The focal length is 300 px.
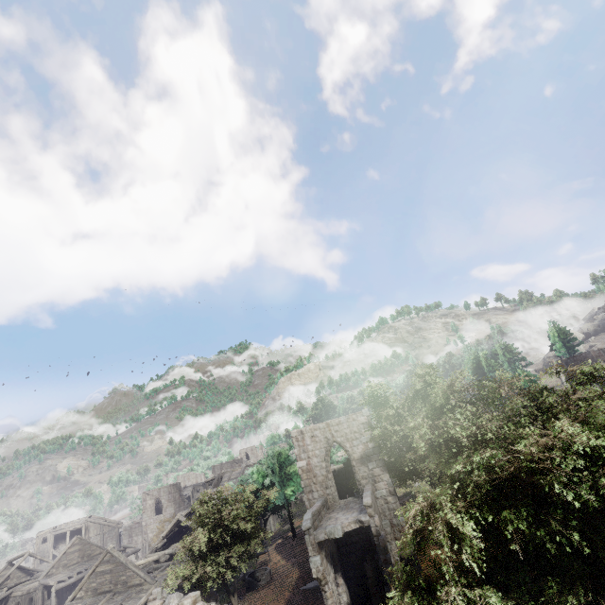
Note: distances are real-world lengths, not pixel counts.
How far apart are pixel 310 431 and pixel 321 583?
28.8ft

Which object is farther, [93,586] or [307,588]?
[93,586]

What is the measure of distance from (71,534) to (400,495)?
2437 inches

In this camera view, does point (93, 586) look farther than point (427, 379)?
Yes

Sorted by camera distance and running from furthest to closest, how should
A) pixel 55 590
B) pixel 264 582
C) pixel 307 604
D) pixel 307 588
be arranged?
pixel 55 590
pixel 264 582
pixel 307 588
pixel 307 604

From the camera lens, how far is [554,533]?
8.64 meters

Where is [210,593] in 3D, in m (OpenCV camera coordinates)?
(-5.88, 18.54, 19.30)

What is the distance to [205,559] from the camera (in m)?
20.1

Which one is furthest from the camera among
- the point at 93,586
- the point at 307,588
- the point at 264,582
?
the point at 93,586

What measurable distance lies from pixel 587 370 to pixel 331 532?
13518 millimetres

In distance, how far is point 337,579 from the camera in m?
17.3

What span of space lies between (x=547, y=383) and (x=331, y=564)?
64382mm

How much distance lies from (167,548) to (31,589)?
51.0 feet

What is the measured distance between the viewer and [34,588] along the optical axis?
34312 millimetres

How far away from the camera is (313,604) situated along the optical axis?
1912 centimetres

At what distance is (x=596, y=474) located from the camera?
6562 mm

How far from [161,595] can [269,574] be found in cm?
786

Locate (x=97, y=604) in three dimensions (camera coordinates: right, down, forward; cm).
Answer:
(-1609, 2374, 2378)

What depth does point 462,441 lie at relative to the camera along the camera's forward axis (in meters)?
8.56

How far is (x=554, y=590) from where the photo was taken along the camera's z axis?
264 inches

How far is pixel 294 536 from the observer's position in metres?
29.7

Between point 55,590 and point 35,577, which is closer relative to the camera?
point 55,590

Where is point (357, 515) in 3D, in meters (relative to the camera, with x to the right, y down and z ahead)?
(2.96, 11.40, 16.17)
